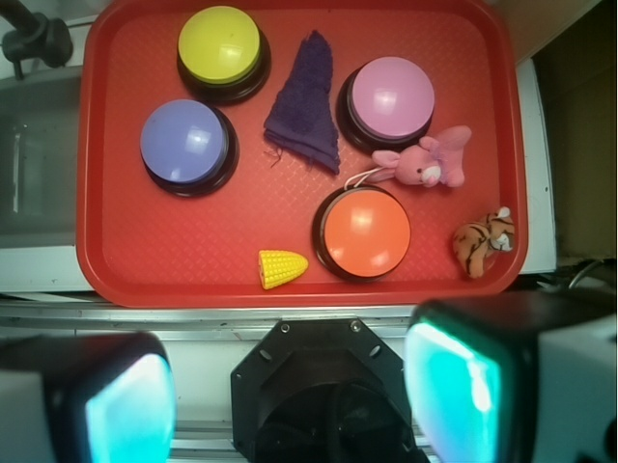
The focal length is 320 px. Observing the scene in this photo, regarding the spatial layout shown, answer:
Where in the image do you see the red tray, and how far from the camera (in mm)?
(194, 260), 290 mm

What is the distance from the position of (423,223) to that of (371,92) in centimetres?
12.2

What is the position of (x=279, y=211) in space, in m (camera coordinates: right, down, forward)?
(-0.013, -0.022, 0.292)

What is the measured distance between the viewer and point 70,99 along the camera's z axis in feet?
0.989

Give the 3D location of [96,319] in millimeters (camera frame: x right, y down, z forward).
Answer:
(-185, 78, 289)

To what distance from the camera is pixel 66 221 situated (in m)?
0.297

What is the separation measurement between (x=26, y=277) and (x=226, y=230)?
209 millimetres

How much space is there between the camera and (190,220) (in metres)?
0.291

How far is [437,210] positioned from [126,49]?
33.7cm

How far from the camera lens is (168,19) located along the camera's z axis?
298 mm

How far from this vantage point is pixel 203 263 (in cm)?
29.0

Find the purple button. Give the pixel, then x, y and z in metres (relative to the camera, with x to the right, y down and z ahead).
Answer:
(185, 143), at (-0.089, -0.077, 0.260)

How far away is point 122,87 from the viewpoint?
0.973 ft

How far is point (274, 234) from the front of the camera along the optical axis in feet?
0.957

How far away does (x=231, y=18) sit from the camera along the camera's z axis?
0.259 m

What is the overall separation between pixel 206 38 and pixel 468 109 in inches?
9.67
